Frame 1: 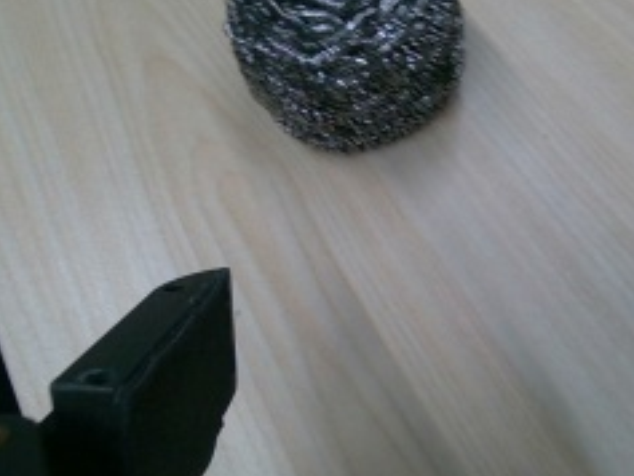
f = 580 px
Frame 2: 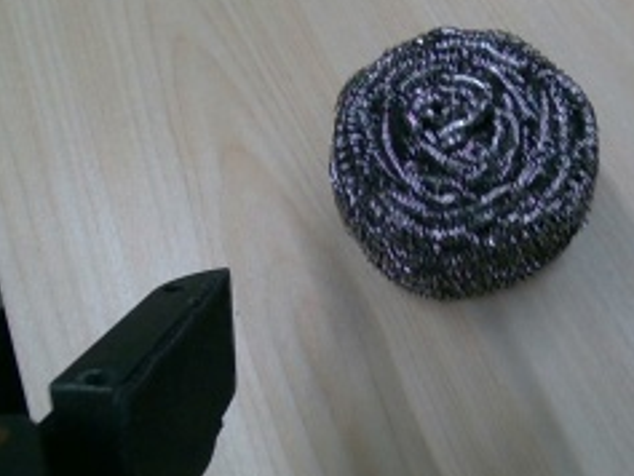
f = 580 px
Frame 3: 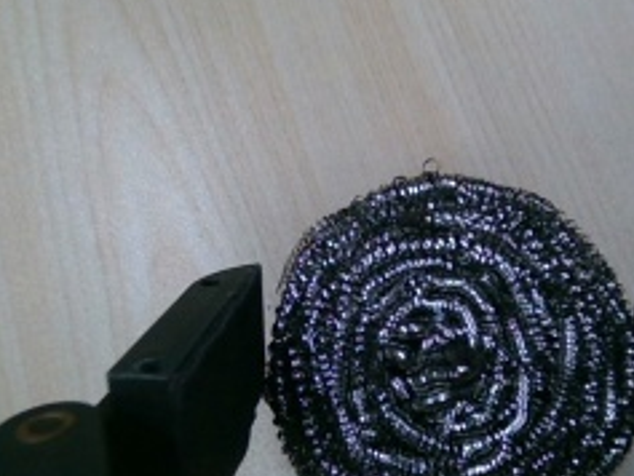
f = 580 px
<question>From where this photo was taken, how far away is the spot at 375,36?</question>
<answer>roughly 5.3 in</answer>
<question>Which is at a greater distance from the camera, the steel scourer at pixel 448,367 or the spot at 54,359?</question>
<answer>the spot at 54,359</answer>
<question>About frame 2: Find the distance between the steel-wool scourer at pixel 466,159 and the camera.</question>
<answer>roughly 4.4 in</answer>
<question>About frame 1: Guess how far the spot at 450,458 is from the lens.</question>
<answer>roughly 4.9 in</answer>
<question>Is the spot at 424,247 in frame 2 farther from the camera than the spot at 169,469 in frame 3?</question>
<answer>yes</answer>
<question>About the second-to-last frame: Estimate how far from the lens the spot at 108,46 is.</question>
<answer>roughly 7.4 in</answer>
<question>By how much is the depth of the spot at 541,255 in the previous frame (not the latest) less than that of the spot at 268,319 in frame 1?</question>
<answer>1.1 in</answer>
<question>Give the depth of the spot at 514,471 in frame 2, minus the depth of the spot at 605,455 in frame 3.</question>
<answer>2.0 in</answer>
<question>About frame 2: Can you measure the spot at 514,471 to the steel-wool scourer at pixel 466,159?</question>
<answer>roughly 2.8 in</answer>
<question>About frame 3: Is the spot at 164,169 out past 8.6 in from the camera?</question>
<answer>no</answer>
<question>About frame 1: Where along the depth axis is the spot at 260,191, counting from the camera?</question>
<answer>roughly 6.4 in</answer>
